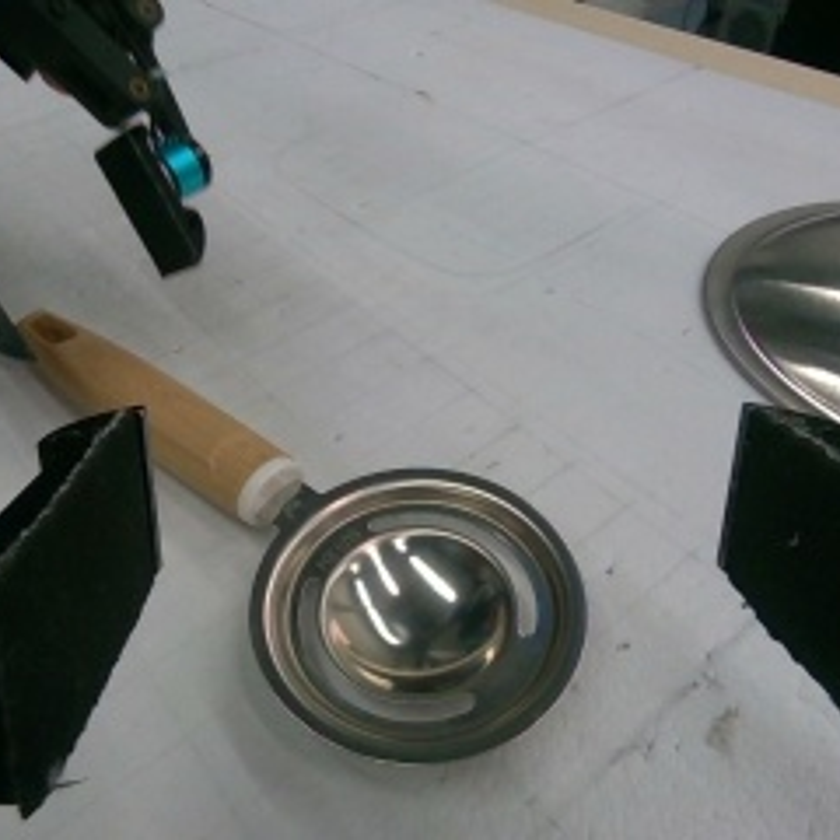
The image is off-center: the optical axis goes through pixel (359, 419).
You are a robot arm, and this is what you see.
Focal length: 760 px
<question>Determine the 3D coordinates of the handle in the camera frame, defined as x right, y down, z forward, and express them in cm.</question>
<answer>-3.6, 0.9, 19.0</answer>
